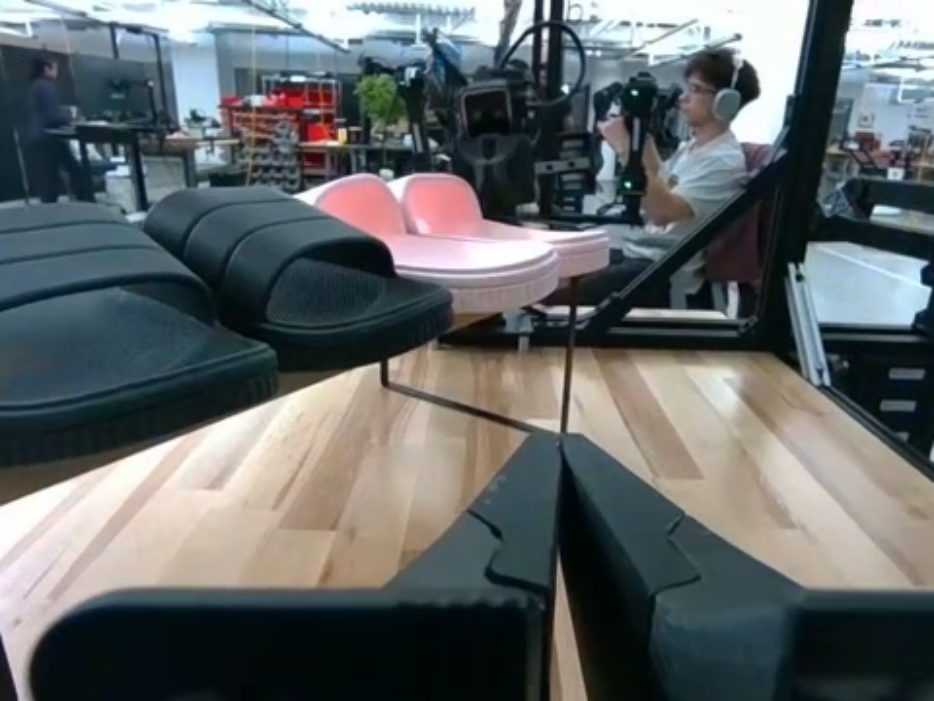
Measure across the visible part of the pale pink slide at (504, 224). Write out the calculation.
Physical span: about 15.8 cm
Opposite edges: (393, 192), (608, 255)
Span in the image = sqrt((608 - 393)^2 + (255 - 192)^2) = 224 px
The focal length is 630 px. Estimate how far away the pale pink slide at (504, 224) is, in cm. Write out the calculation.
Depth = focal length * physical span / span in the image = 630 * 15.8 / 224 = 44.4 cm
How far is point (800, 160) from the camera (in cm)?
71.7
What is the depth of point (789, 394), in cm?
67.3
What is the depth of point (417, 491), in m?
0.46
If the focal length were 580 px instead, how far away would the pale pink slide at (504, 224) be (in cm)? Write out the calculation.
Depth = focal length * physical span / span in the image = 580 * 15.8 / 224 = 40.9 cm
